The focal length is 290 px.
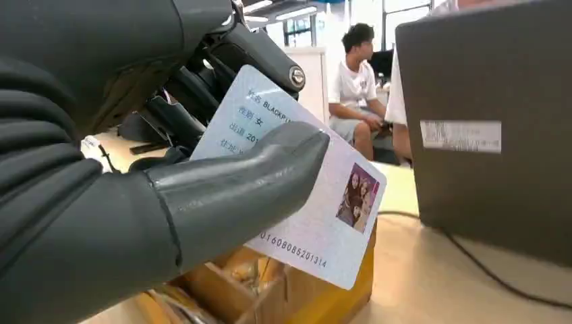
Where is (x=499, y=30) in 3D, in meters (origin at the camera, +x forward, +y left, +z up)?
(0.233, -0.172, 0.107)

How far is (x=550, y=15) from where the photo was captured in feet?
0.694

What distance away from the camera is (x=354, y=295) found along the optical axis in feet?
0.842

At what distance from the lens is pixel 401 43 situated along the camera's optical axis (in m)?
0.287

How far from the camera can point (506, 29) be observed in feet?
0.753

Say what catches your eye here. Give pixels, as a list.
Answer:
- card [317,209]

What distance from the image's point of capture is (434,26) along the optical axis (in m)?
0.260

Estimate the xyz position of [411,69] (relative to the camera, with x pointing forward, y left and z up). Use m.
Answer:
(0.294, -0.127, 0.095)

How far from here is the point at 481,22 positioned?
237 millimetres

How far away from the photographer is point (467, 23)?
0.243 m

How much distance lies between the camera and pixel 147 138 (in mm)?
1050
